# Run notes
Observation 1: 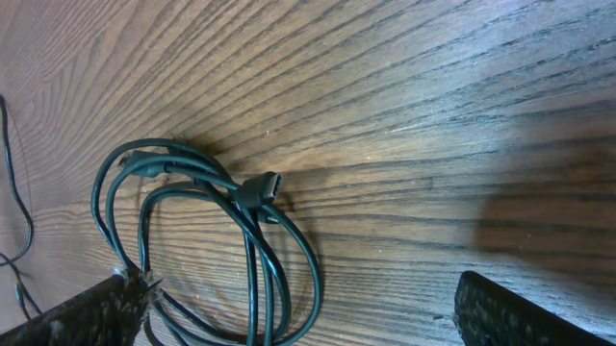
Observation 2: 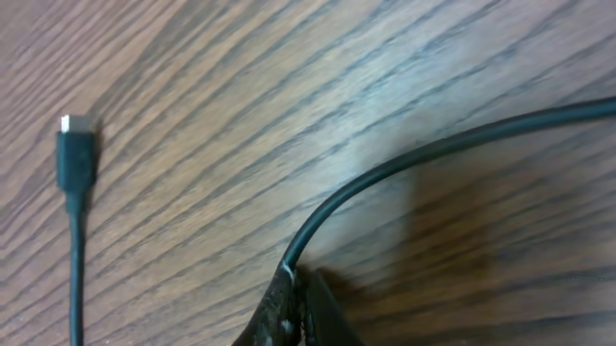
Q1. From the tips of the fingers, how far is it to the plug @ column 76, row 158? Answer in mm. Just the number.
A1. 103

